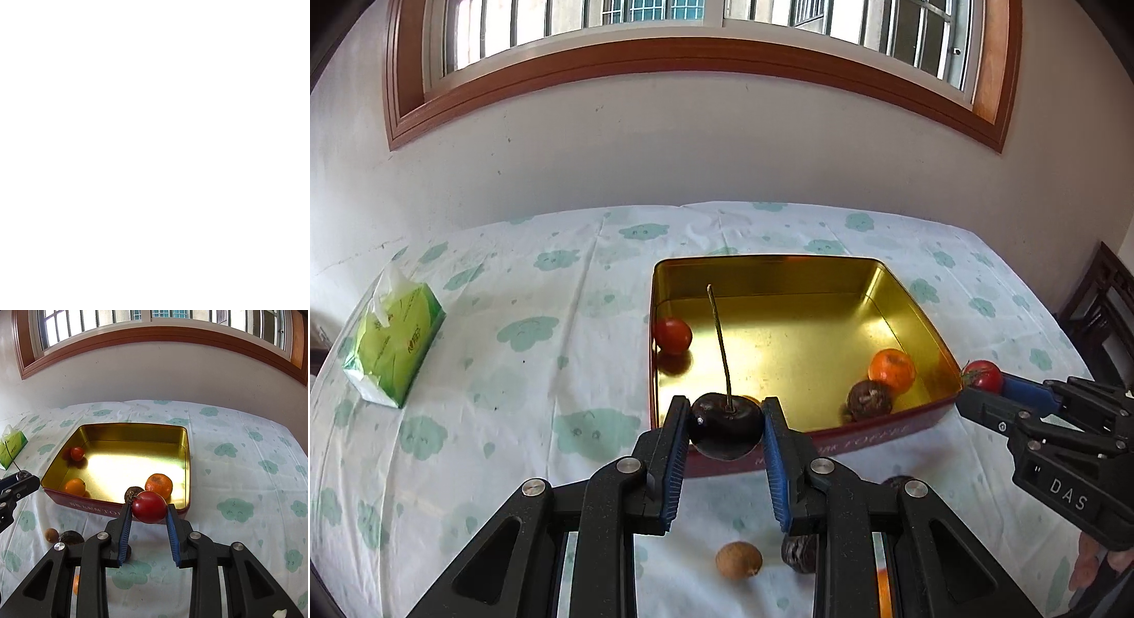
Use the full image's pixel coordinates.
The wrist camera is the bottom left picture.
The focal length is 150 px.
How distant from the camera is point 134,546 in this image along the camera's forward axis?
0.174 m

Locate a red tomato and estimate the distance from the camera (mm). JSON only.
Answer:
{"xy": [150, 507], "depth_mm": 106}

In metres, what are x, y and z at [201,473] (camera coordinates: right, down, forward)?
(0.087, 0.017, 0.259)

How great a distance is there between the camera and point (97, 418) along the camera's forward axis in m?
0.411

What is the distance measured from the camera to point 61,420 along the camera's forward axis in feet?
1.409

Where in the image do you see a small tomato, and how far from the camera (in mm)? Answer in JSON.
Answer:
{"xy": [77, 453], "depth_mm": 269}

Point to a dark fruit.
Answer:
[132,493]

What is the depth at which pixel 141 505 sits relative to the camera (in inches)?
4.21

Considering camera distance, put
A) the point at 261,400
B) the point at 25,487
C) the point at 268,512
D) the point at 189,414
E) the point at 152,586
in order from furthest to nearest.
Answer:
1. the point at 261,400
2. the point at 189,414
3. the point at 268,512
4. the point at 152,586
5. the point at 25,487

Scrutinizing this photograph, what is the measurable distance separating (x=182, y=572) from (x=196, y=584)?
13.9 centimetres

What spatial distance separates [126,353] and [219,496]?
23.15 inches

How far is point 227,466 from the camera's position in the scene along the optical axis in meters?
0.268

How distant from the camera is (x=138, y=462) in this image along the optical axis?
11.02 inches

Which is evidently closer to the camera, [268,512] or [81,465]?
[268,512]

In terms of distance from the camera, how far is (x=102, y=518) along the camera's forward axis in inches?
7.93

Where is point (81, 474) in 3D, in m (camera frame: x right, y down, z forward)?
(-0.143, 0.019, 0.262)

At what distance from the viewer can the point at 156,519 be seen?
10.8cm

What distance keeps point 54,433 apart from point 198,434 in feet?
1.377

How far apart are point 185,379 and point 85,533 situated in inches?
23.31

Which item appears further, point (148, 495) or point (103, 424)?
point (103, 424)
